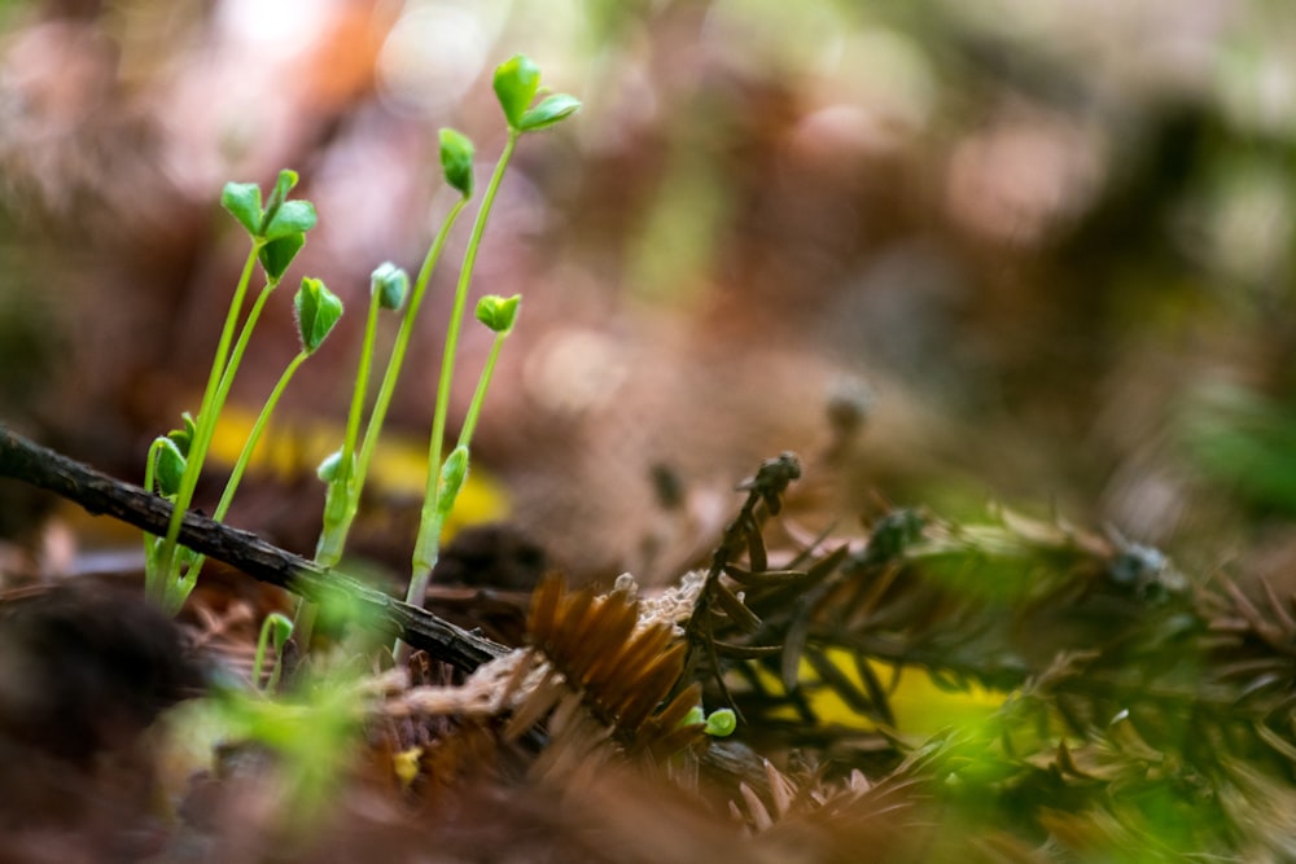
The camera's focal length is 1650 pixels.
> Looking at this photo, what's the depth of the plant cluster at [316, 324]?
~17.3 cm
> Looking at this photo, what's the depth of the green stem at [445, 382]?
~17.1 cm
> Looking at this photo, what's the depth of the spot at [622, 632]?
~15.5 cm
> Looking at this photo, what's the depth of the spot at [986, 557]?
~21.9 cm
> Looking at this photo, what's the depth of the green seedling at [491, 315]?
~17.5 cm
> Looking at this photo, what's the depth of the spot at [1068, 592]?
~21.8 cm
